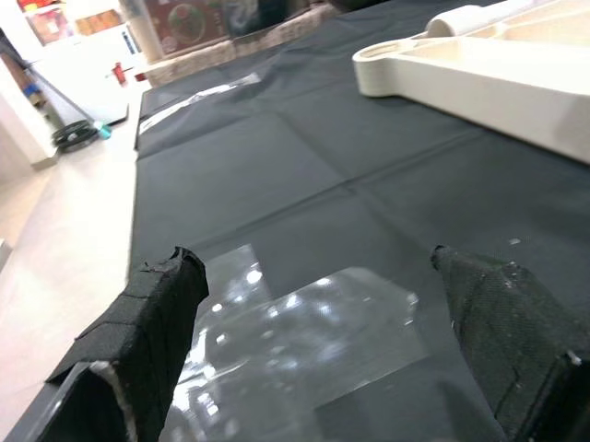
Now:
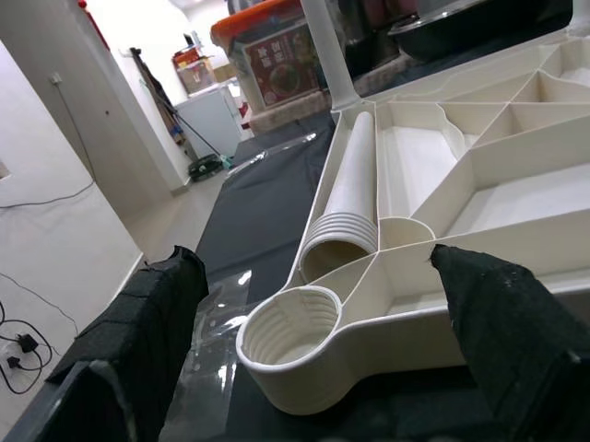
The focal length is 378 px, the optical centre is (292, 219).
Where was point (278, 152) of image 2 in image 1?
[213, 96]
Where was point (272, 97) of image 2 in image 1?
[172, 43]
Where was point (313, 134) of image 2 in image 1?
[255, 75]
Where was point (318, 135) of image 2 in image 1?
[263, 76]
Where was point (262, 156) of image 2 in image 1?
[187, 103]
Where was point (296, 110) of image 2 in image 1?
[203, 61]
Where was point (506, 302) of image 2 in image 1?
on the gripper
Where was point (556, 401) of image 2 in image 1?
on the gripper
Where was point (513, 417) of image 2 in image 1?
on the gripper
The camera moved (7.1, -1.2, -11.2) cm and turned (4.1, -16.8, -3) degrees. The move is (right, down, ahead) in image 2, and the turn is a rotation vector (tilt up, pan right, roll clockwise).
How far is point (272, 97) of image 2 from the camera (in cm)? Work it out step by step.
In image 1: (172, 43)
Lens distortion: small
With the camera's turn undone = (172, 43) rotated by (-4.1, 16.8, 3) degrees = (296, 79)
Disparity in x = 296 - 272 = 24 px
Pixels from centre = 296 - 292 = 4 px
Depth = (focal length × move right - pixels from centre × move ahead) / disparity = (378 × 7.1 - 4 × (-11.2)) / 24 = (2683.8 - (-44.8)) / 24 = 2728.6 / 24 = 113.7 cm
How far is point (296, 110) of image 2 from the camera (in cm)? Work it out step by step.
In image 1: (203, 61)
Lens distortion: small
With the camera's turn undone = (203, 61) rotated by (-4.1, 16.8, 3) degrees = (324, 94)
Disparity in x = 324 - 296 = 28 px
Pixels from centre = 324 - 292 = 32 px
Depth = (focal length × move right - pixels from centre × move ahead) / disparity = (378 × 7.1 - 32 × (-11.2)) / 28 = (2683.8 - (-358.4)) / 28 = 3042.2 / 28 = 108.6 cm
